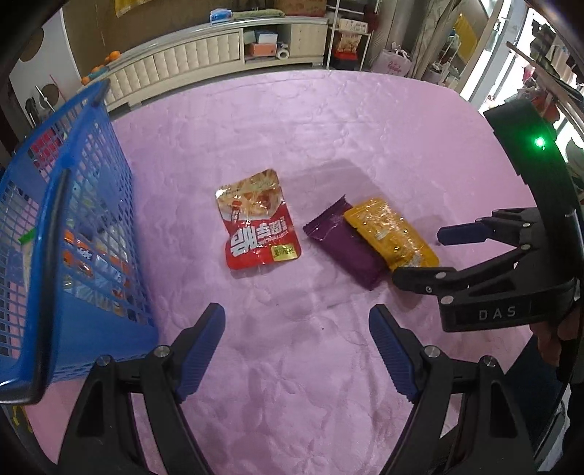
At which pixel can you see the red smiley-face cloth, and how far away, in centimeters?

I'd need a view that shows the red smiley-face cloth, and this one doesn't.

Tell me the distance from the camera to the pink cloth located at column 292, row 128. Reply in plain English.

By my estimate, the pink cloth located at column 292, row 128 is 24.7 cm from the camera.

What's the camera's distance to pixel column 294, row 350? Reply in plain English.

Along the camera's viewing axis, pixel column 294, row 350 is 14.6 cm out.

